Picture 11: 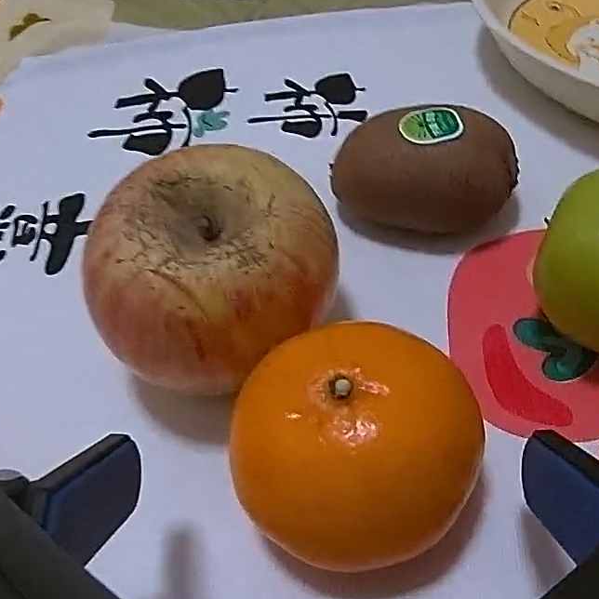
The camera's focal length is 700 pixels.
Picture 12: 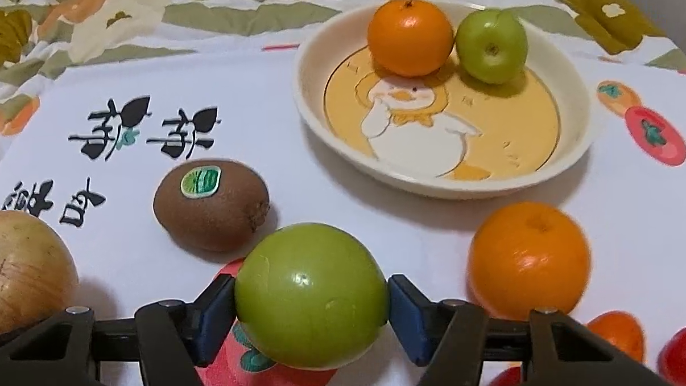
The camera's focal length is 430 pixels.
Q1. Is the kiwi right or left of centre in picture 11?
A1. Right

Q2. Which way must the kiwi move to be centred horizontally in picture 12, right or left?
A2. Right

